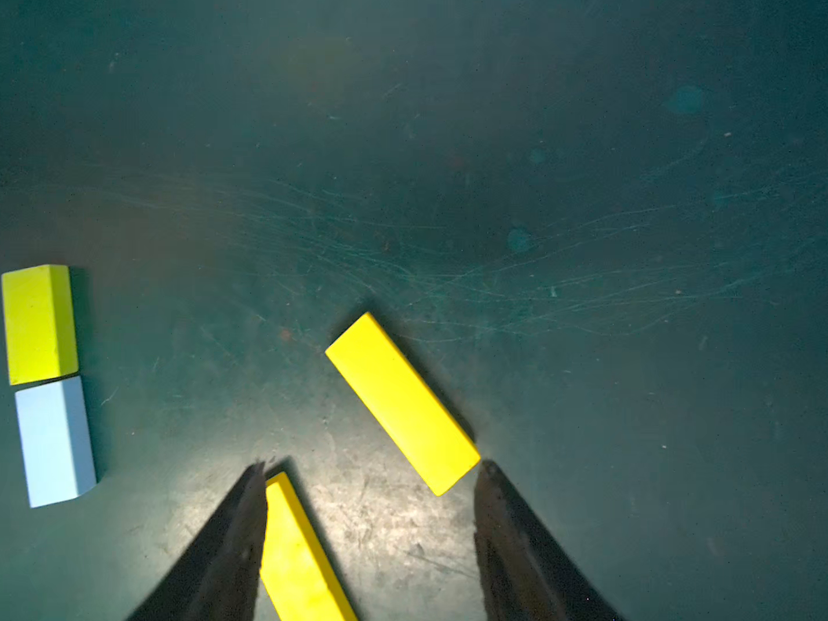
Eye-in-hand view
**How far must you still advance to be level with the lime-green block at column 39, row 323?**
Approximately 0.123m.

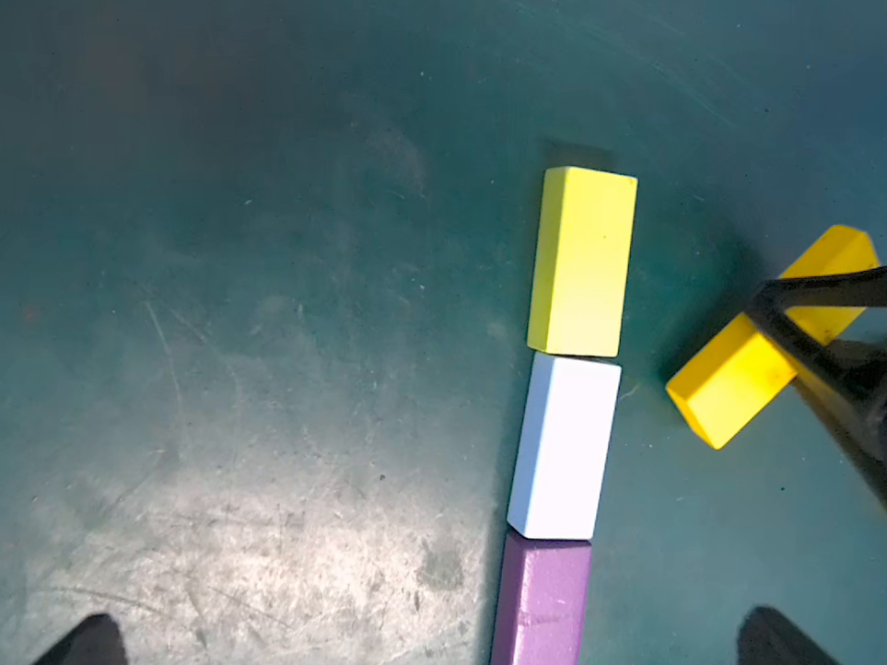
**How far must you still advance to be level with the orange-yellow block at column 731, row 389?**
Approximately 0.116m.

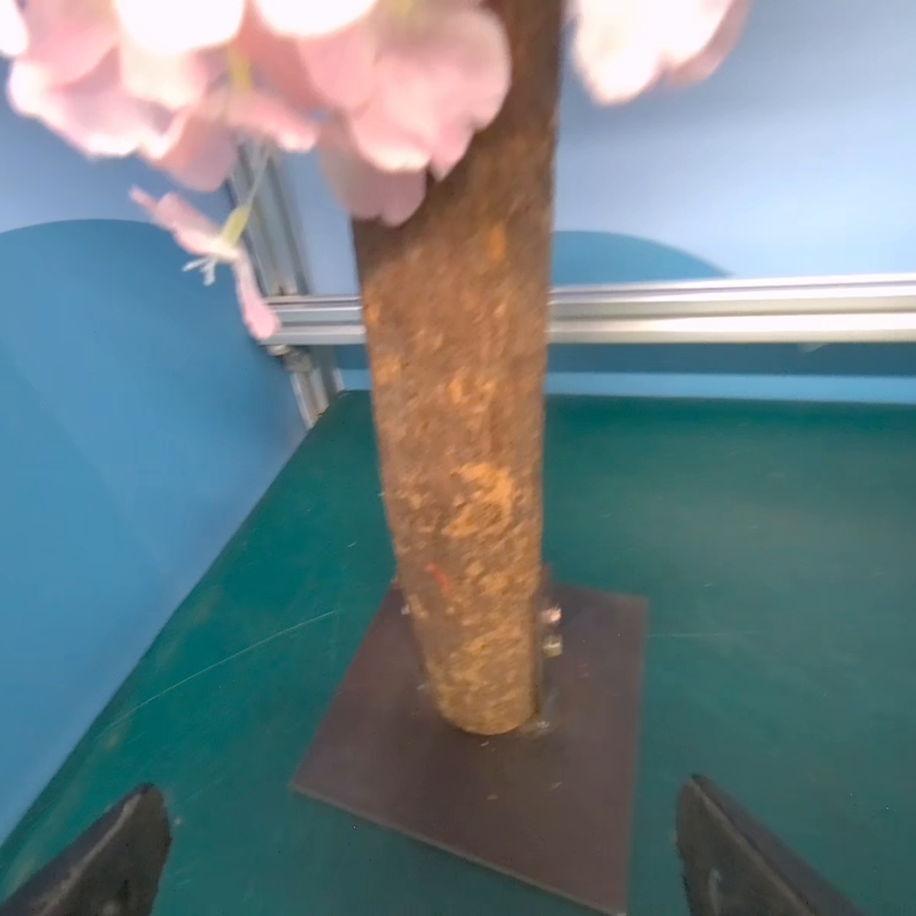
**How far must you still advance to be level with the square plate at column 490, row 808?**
Approximately 0.066m.

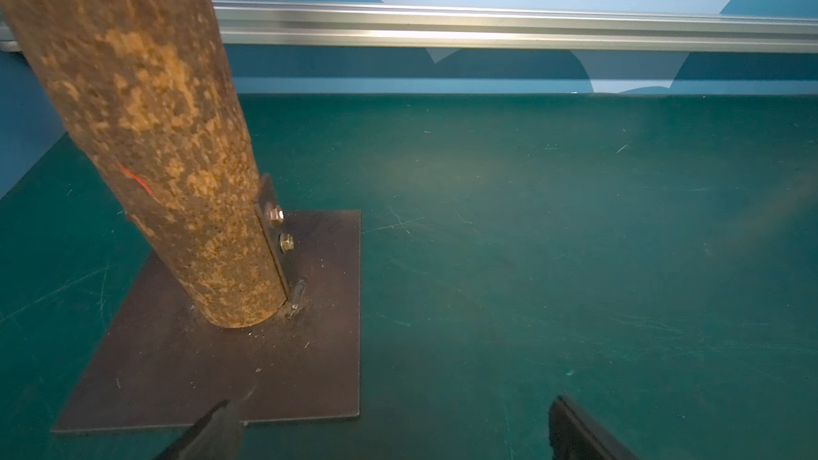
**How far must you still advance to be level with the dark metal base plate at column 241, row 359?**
Approximately 0.052m.

